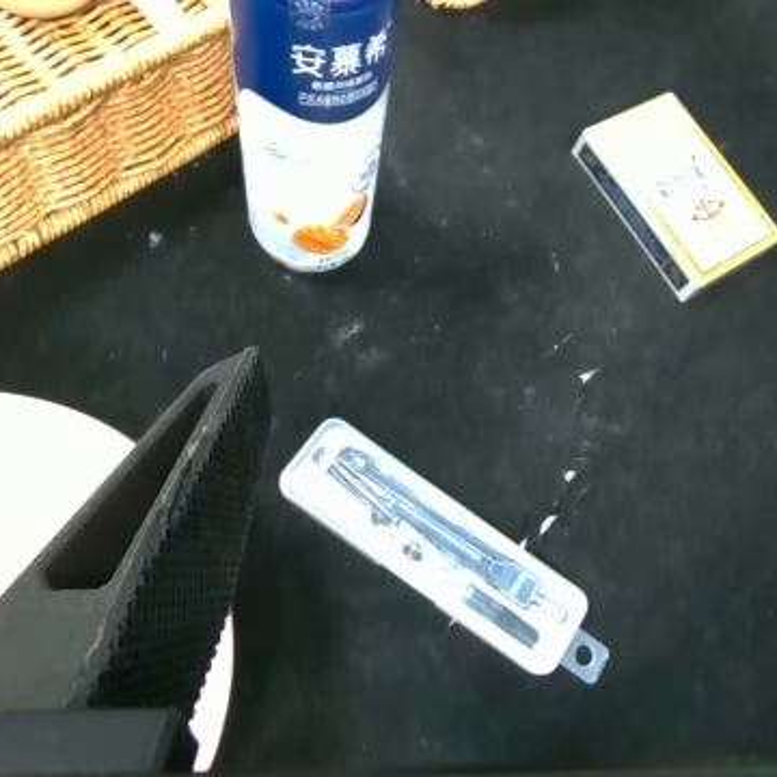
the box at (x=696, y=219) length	9.6 cm
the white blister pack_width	3.6 cm
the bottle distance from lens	18.4 cm
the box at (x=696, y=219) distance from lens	33.8 cm
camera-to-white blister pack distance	26.5 cm
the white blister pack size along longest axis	14.4 cm
